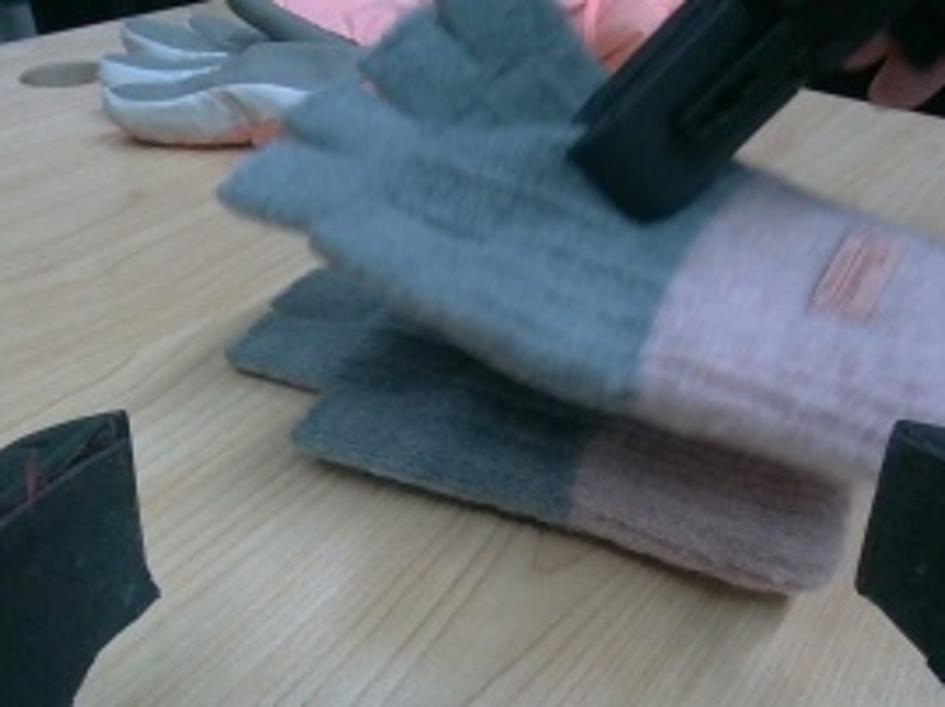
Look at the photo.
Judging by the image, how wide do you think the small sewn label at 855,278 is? Measured across, the small sewn label at 855,278 comes to 0.010 m.
